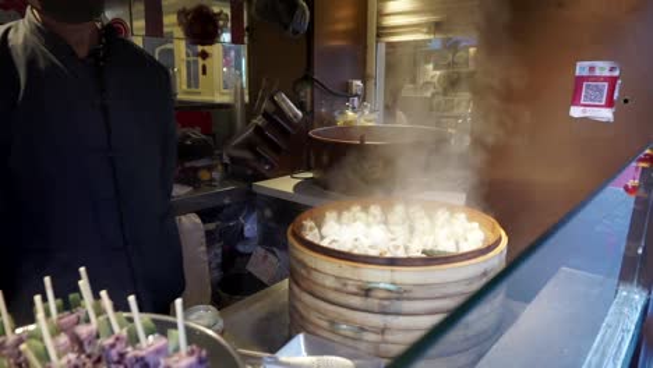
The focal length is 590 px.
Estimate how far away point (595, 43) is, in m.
1.669
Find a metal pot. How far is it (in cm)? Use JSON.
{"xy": [374, 156], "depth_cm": 181.5}
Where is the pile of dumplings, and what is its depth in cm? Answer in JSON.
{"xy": [395, 232], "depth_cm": 129.6}
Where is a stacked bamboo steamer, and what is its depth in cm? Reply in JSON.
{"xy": [394, 292], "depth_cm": 101.8}
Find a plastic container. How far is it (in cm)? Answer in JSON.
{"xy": [205, 317], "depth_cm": 112.2}
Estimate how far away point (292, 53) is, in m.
2.545
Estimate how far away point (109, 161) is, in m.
1.353
